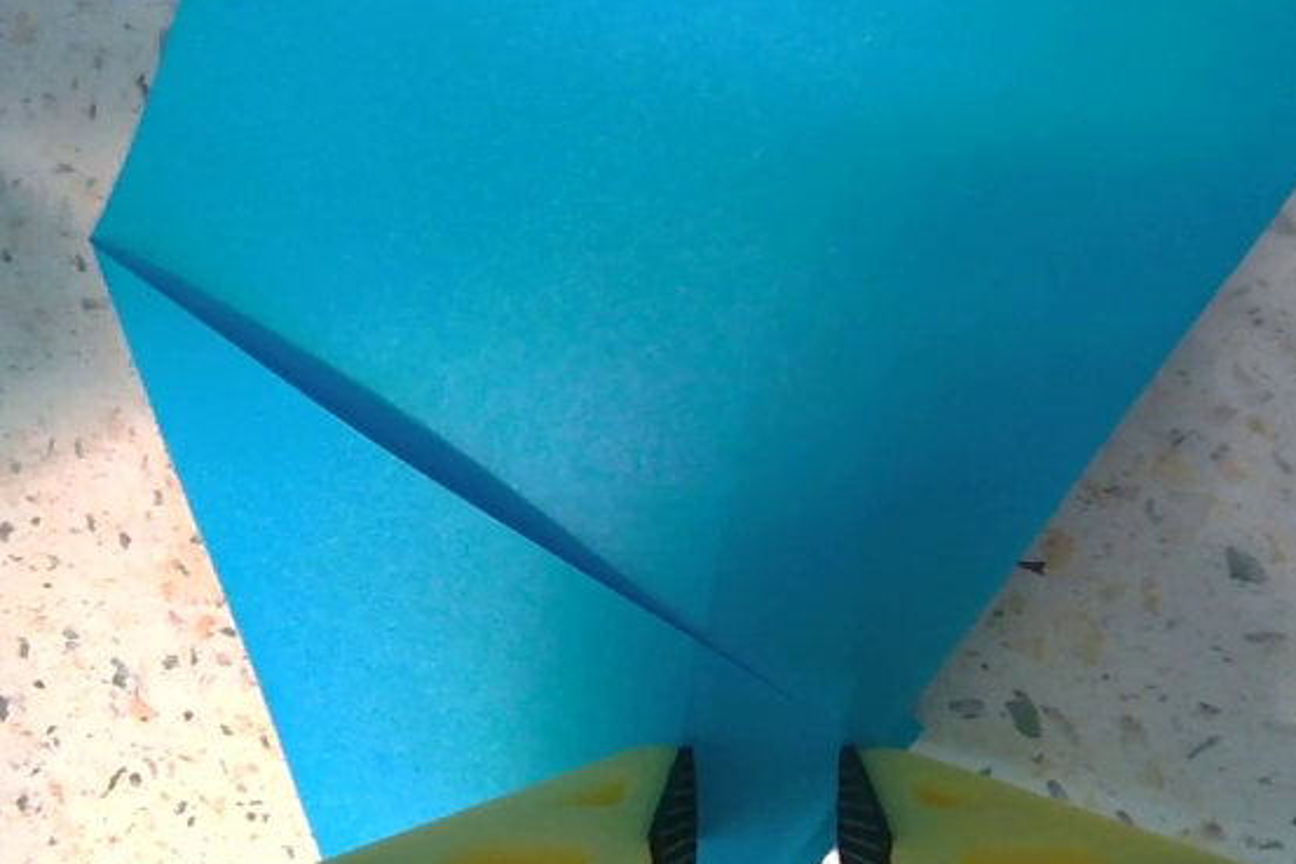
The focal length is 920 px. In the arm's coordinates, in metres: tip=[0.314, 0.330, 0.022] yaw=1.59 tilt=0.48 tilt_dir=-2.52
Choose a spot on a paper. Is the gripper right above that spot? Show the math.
Paper: at (706, 232)
Going straight down, the gripper lands at: (768, 789)
Offset right in the picture ≈ -0.004 m
Offset up in the picture ≈ 0.055 m
Picture right, in the arm's axes = (cos(yaw), sin(yaw)) = (cos(1.59), sin(1.59)) = (-0.019, 1.000)
Picture up, in the arm's axes = (-sin(yaw), cos(yaw)) = (-1.000, -0.019)
Move = offset right × picture right + offset up × picture up = -0.004 × (-0.019, 1.000) + 0.055 × (-1.000, -0.019) = (-0.055, -0.005) m
Target = tip + move = (0.314, 0.330) + (-0.055, -0.005) = (0.259, 0.325) m
Distance to move = √((-0.055)² + (-0.005)²) = 0.055 m
Lined up (within 0.02 m)? 0.055 ≥ 0.02, so no
